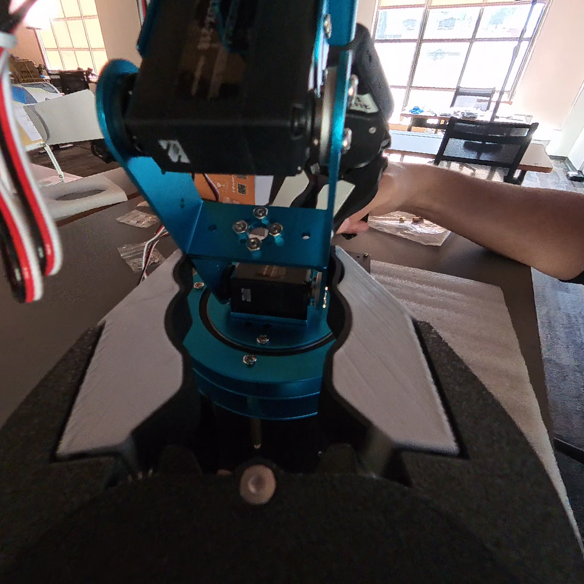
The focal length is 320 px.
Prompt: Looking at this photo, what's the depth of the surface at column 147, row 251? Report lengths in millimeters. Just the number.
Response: 374

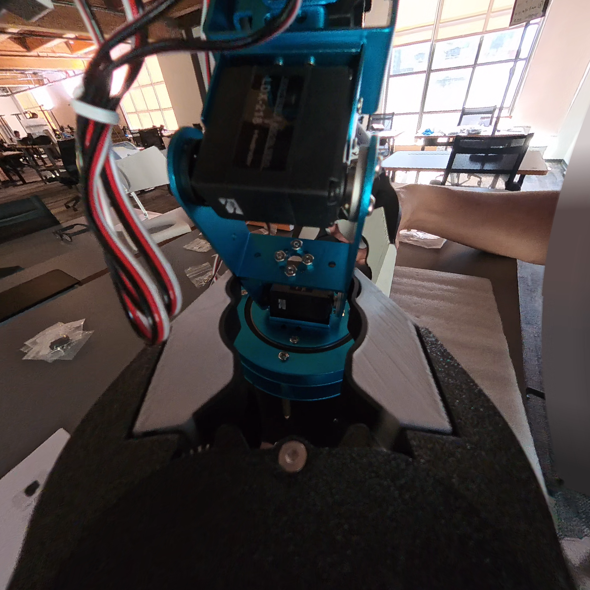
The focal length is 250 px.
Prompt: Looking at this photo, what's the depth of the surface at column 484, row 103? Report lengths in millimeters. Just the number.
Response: 4444

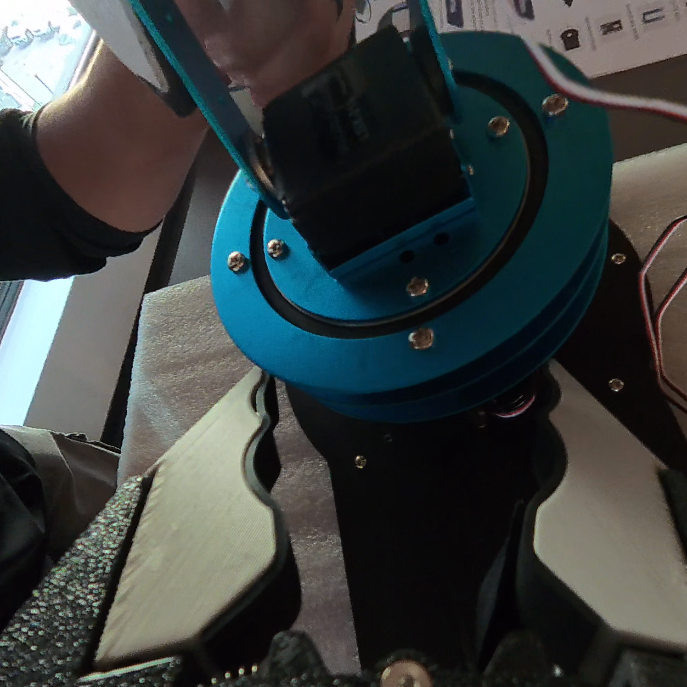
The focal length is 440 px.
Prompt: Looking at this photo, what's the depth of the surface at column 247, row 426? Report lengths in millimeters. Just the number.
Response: 104

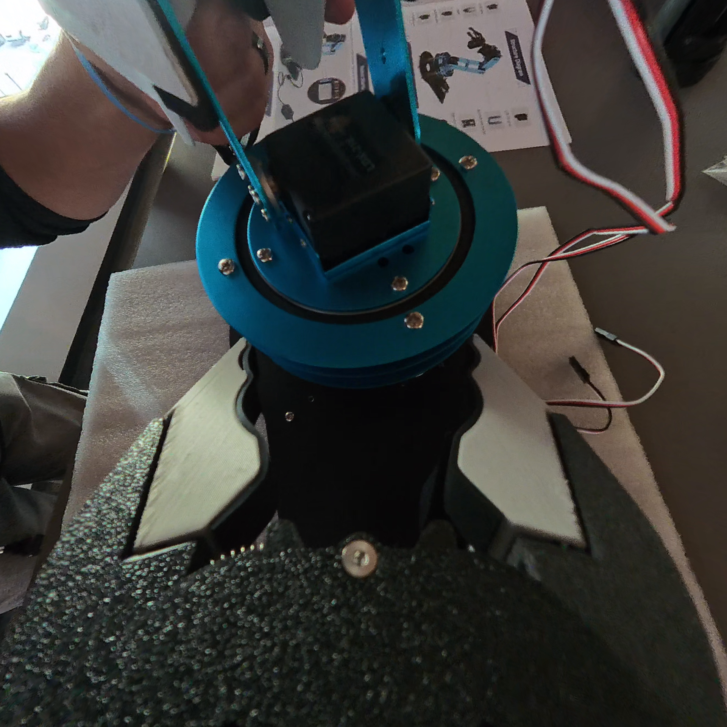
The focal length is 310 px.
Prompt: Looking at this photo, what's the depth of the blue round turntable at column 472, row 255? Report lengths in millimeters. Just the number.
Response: 106

